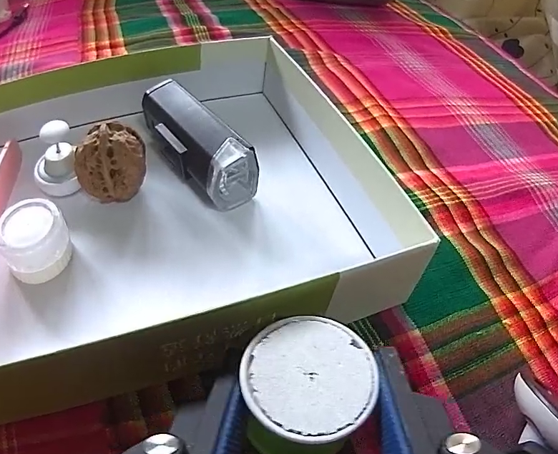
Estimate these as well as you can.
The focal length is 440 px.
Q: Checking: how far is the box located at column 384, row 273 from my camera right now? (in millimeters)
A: 129 millimeters
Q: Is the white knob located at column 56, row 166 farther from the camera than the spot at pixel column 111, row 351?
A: yep
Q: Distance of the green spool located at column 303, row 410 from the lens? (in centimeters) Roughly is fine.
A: 9 centimeters
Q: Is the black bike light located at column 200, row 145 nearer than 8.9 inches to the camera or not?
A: yep
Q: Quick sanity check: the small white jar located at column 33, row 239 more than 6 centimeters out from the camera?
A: yep
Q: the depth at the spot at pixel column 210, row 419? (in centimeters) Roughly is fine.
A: 9 centimeters
